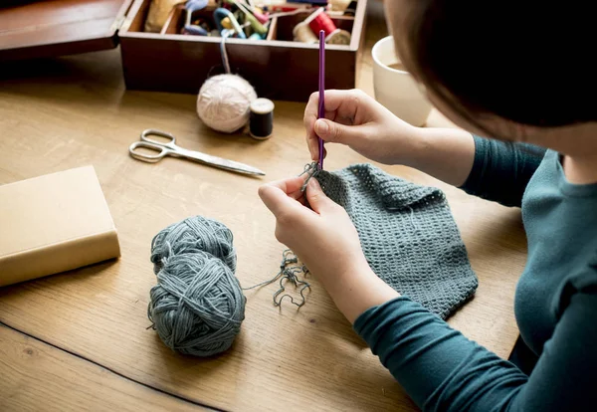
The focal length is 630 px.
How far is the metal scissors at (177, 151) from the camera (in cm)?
94.2
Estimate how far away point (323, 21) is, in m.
1.08
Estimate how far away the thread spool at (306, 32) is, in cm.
109.0
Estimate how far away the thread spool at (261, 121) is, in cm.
97.6
